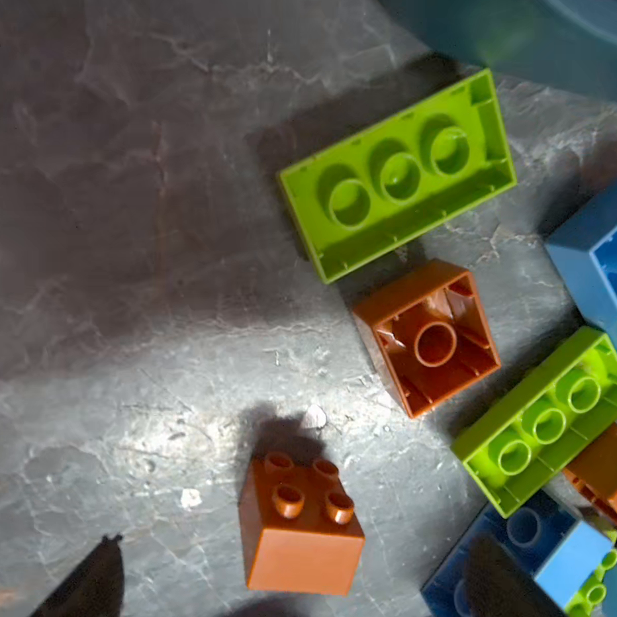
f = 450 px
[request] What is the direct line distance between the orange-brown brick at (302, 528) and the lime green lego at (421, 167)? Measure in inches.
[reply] 4.1 in.
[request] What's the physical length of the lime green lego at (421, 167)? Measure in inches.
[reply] 2.5 in.
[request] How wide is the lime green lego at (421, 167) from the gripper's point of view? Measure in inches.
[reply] 1.3 in.
